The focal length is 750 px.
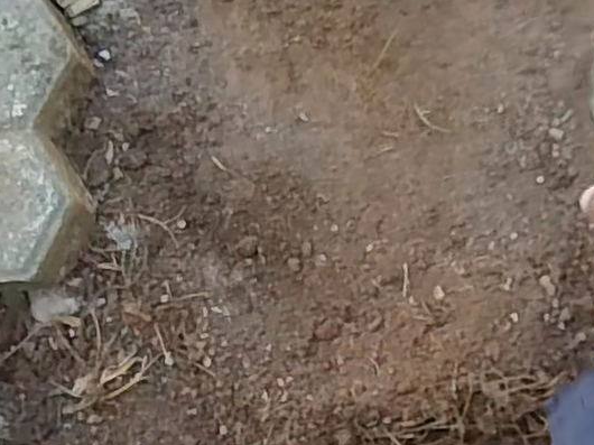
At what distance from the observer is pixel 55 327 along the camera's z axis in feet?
1.62

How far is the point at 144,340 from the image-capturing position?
49.9 centimetres

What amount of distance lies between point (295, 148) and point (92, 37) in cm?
16.2

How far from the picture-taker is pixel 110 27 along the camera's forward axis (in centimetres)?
52.2

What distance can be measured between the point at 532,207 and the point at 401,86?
0.372ft

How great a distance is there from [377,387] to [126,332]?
169 mm

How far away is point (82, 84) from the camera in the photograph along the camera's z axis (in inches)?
19.71

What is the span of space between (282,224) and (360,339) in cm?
9.2

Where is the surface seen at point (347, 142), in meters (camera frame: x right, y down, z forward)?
(0.032, -0.052, 0.518)

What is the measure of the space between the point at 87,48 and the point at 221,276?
7.30 inches

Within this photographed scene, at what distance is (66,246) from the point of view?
1.534 ft

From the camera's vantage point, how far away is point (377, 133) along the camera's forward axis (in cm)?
51.5

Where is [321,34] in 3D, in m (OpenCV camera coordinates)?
(0.014, -0.125, 0.520)

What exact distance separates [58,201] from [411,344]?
0.24 meters

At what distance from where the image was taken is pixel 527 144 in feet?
1.66

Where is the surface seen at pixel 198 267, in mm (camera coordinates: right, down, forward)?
(-67, 31, 506)

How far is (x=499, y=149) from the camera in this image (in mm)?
508

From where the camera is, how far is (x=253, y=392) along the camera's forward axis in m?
0.49
